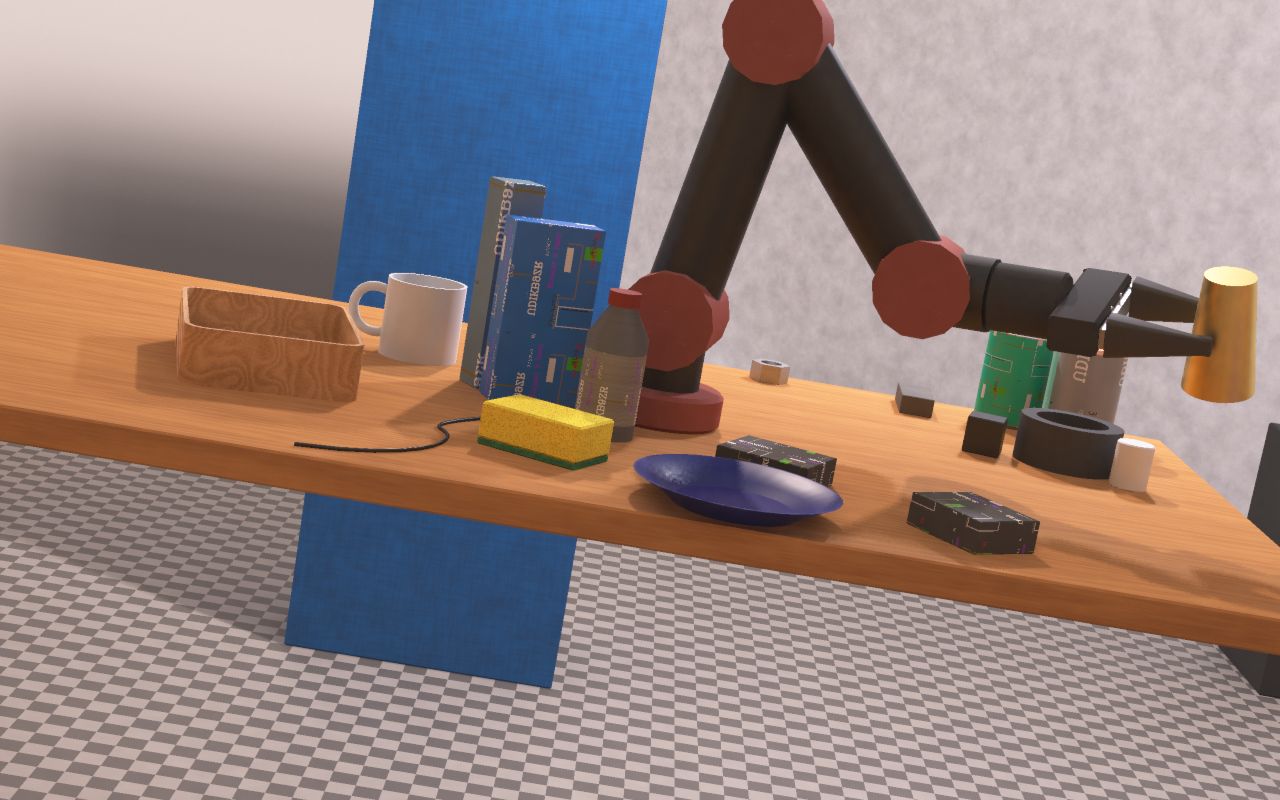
What's the distance to the bin at (267, 353) from the camera position in feet? 5.9 feet
Where along the depth axis is the cup at (1229, 334), counting from the camera in feet? 6.0 feet
Which one's further back, the mug at (416, 318) or the sponge at (545, 432)? the mug
Of the spot at (763, 492) and the spot at (707, 377), which sits deeper in the scene? the spot at (707, 377)
